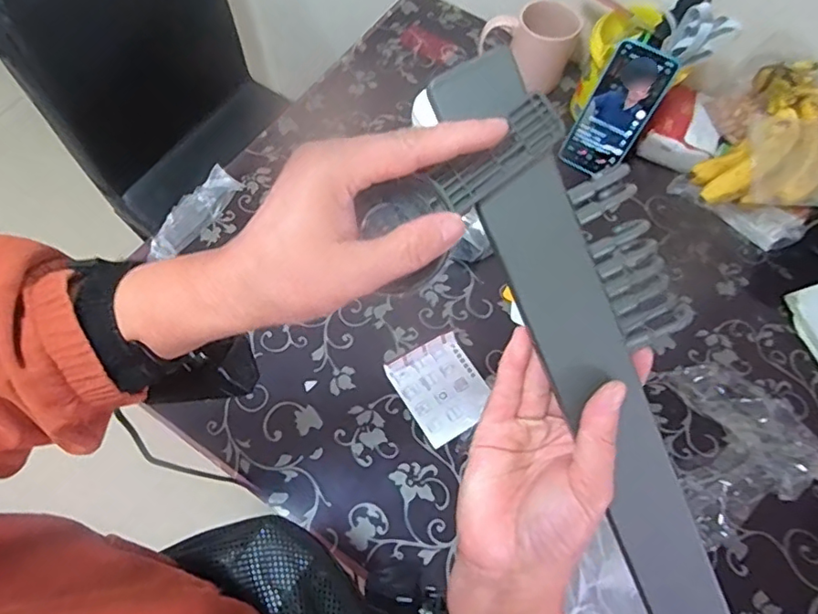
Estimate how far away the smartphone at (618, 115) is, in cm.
73.6
